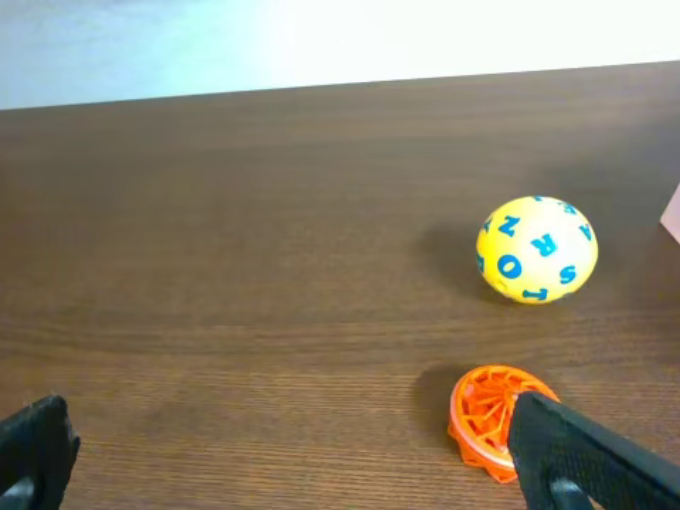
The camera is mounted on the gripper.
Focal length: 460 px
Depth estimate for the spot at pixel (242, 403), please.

25.7 cm

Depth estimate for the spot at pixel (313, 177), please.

42.8 cm

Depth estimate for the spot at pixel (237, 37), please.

55.3 cm

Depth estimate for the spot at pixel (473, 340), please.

28.4 cm

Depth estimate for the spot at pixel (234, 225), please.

38.0 cm

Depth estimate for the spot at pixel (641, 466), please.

6.7 cm

